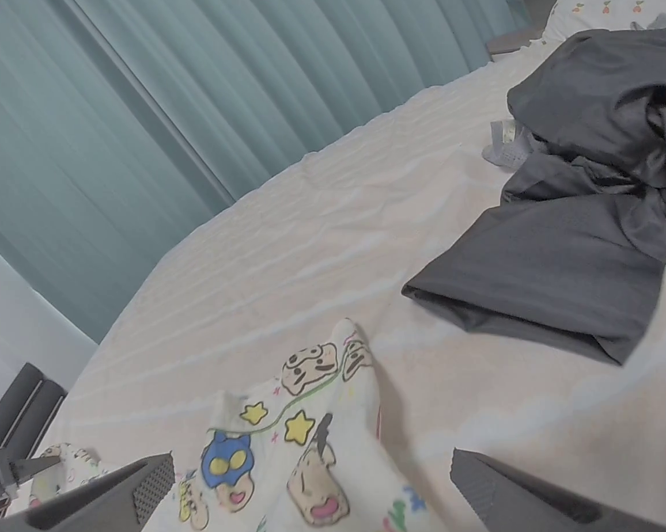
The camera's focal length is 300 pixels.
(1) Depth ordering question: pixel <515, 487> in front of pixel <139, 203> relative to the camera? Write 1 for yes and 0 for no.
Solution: 1
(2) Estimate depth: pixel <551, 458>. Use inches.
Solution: 3.8 inches.
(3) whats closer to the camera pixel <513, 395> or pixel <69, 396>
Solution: Pixel <513, 395>.
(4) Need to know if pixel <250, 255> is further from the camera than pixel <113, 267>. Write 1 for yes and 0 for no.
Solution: 0
